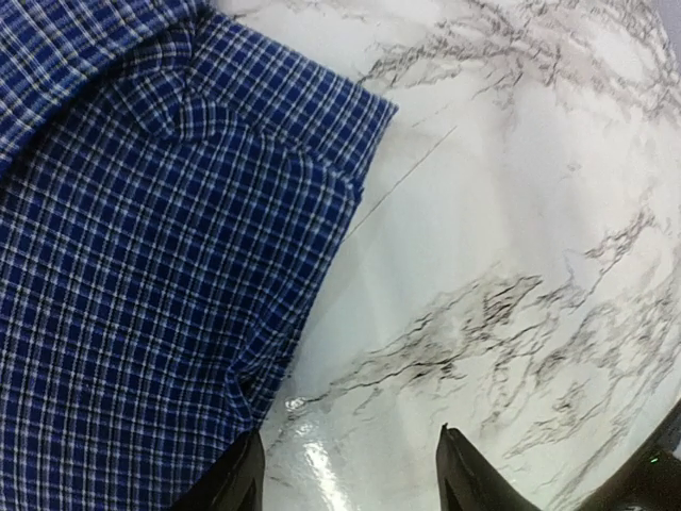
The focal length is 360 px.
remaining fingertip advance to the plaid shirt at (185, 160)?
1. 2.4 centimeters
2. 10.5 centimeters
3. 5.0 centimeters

3. 5.0 centimeters

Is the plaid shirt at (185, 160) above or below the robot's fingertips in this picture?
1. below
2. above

2. above

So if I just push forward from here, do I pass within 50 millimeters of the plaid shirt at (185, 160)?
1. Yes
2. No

2. No

